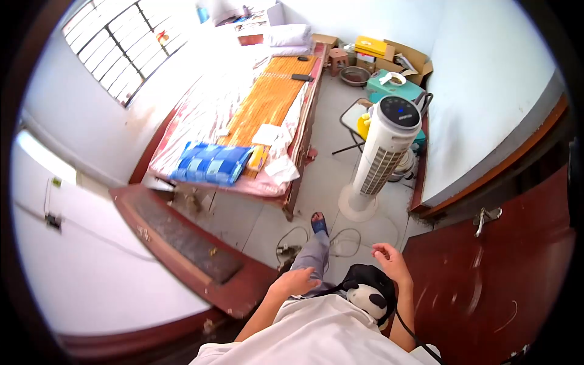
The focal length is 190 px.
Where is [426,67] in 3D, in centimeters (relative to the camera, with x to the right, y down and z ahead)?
(162.4, -146.6, 155.6)

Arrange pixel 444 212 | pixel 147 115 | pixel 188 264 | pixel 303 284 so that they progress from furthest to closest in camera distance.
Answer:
1. pixel 147 115
2. pixel 444 212
3. pixel 188 264
4. pixel 303 284

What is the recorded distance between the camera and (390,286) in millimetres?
474

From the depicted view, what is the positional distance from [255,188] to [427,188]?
1201mm

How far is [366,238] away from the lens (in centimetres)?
134.3

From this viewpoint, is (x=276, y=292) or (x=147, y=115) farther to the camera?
(x=147, y=115)

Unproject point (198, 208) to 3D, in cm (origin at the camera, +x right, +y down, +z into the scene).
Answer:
(-95.1, 22.8, 163.0)

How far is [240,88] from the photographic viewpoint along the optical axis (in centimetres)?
153.7

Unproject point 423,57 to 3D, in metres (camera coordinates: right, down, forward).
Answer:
(1.642, -1.655, 1.566)

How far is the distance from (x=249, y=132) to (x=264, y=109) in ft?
0.758

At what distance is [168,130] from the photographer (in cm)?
155.6

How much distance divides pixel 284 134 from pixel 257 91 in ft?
1.947

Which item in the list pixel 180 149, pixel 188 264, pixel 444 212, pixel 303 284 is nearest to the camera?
pixel 303 284

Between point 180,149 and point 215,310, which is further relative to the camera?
point 180,149

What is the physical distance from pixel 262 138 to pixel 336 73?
1.437 m

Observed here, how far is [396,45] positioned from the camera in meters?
1.620

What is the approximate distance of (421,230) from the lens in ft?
4.202

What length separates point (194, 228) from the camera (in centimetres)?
100.3

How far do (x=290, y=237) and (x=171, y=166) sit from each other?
111.8 centimetres

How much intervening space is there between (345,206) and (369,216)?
0.704ft

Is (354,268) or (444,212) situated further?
(444,212)

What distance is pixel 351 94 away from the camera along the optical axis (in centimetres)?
193.5

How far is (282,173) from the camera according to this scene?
44.69 inches
